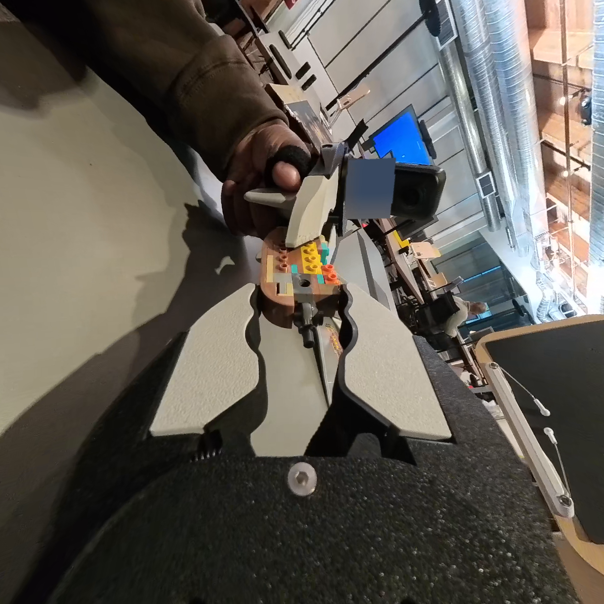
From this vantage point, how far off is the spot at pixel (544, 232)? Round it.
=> 4.81 meters
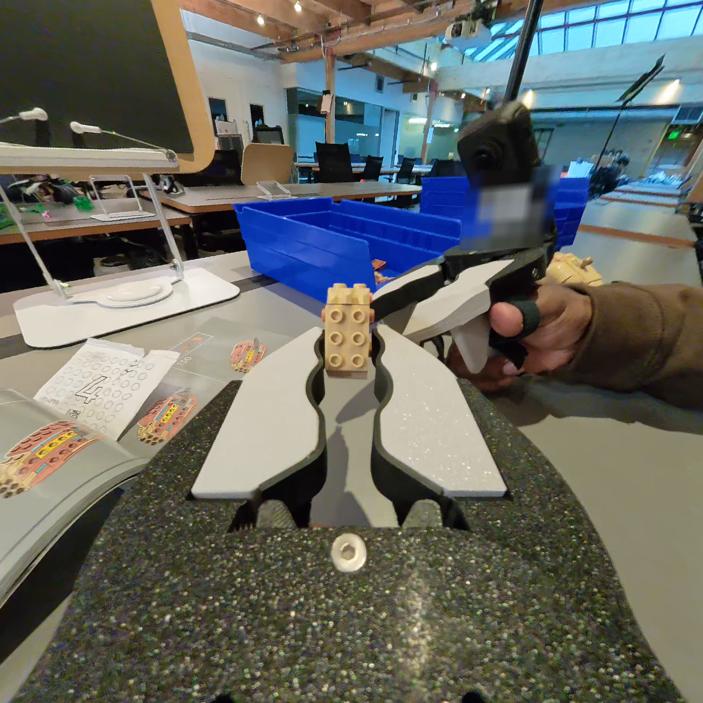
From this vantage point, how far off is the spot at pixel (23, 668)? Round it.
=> 0.12 meters
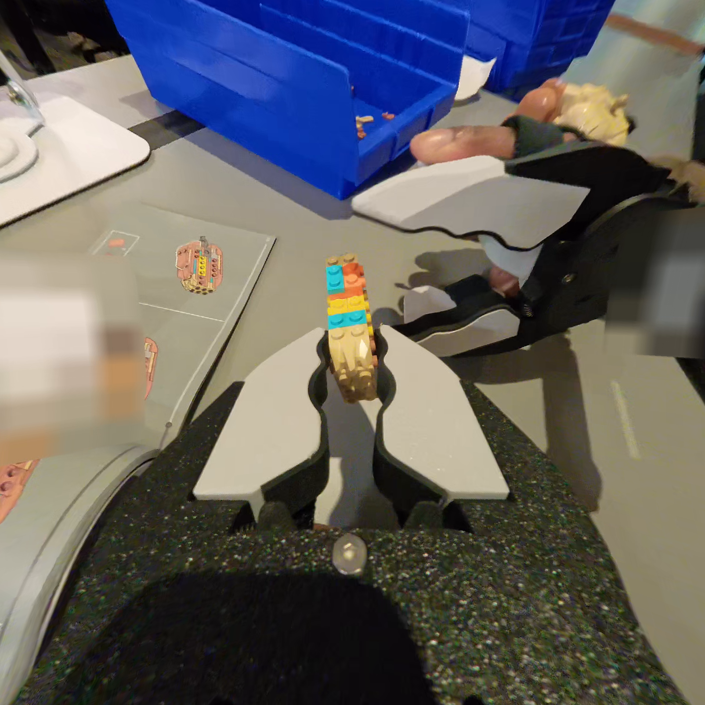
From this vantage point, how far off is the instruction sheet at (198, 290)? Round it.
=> 0.22 meters
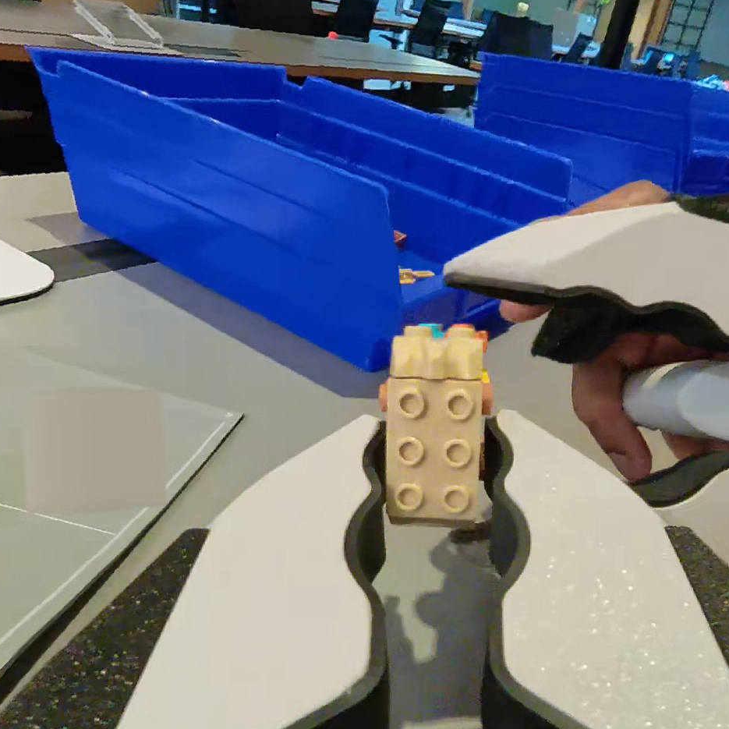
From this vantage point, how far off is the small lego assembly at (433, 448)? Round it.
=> 0.10 meters
